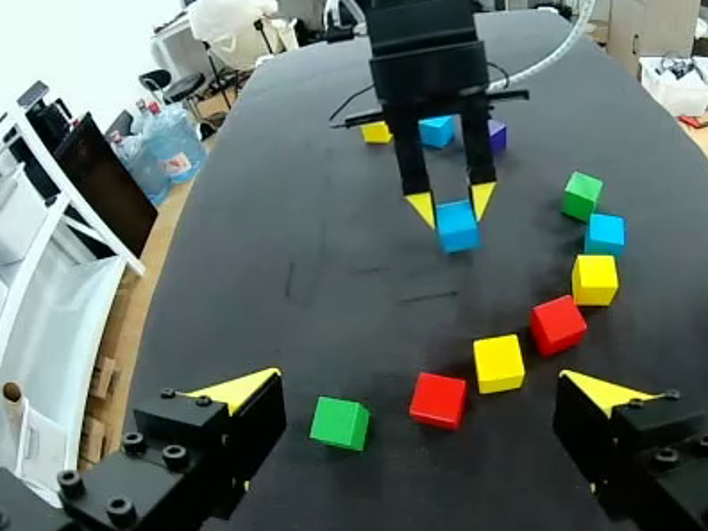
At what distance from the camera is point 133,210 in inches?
66.79

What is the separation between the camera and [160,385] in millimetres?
326

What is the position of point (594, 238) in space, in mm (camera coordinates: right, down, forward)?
(190, -19, 255)

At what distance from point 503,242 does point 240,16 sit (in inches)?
77.69

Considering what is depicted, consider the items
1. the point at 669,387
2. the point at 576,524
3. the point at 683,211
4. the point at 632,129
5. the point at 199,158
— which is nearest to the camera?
the point at 576,524

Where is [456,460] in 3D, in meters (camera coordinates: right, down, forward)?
(0.064, 0.134, 0.225)

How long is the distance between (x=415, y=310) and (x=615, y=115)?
0.370 m

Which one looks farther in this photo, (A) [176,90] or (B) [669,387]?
(A) [176,90]

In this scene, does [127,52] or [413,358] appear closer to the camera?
[413,358]

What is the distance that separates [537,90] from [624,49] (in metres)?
1.837

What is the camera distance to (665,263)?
247 millimetres

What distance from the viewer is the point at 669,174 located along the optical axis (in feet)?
0.970

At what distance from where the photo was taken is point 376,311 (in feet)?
1.022

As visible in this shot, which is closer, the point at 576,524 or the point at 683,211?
the point at 576,524

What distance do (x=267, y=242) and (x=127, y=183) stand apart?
1.712m

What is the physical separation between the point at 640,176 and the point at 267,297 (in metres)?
0.408

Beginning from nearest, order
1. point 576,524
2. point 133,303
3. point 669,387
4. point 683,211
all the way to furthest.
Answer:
1. point 576,524
2. point 669,387
3. point 683,211
4. point 133,303

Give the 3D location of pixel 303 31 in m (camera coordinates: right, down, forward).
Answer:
(-0.447, -1.718, 2.404)

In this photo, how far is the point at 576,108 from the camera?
1.301ft

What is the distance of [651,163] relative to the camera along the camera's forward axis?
312 millimetres

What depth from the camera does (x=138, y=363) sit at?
1.147 ft

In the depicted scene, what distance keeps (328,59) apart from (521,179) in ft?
1.641

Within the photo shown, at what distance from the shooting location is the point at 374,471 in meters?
0.236
